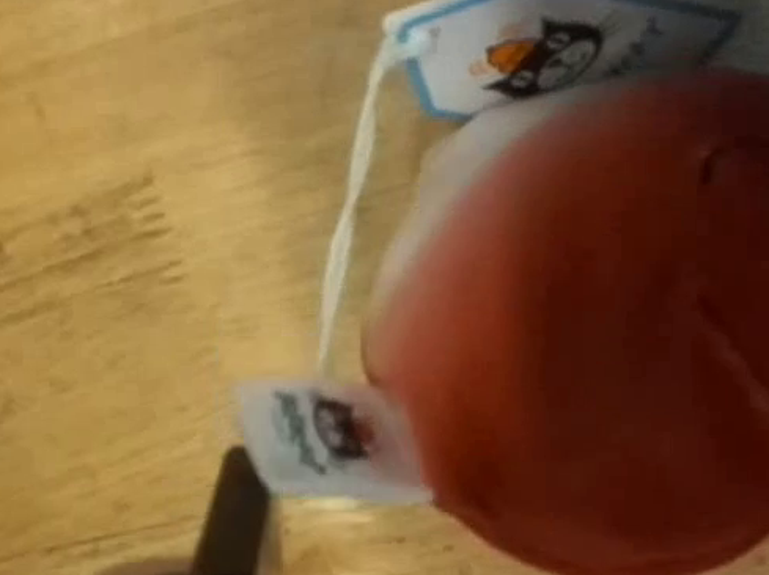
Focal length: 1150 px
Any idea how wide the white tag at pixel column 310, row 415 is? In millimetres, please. About 15mm across.
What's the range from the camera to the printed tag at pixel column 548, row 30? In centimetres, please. About 18.1cm from the camera.
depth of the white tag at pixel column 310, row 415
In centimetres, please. 15.0cm.
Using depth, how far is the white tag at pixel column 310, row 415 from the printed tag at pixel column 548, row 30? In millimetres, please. My estimate is 75mm.
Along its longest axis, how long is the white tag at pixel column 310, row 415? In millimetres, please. I make the white tag at pixel column 310, row 415 about 22mm.
